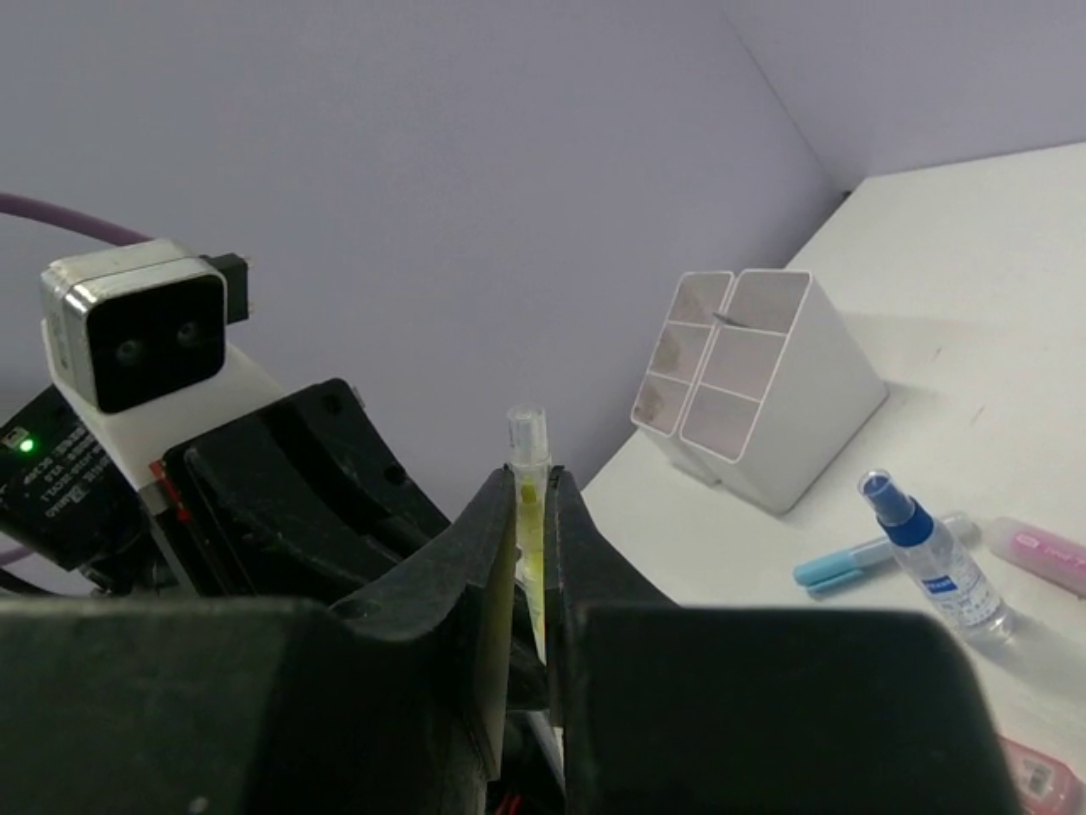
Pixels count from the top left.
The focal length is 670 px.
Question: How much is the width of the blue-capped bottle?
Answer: 2.9 centimeters

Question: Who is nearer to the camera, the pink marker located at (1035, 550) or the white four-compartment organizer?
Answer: the pink marker

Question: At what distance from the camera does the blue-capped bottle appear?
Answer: 33.7 centimeters

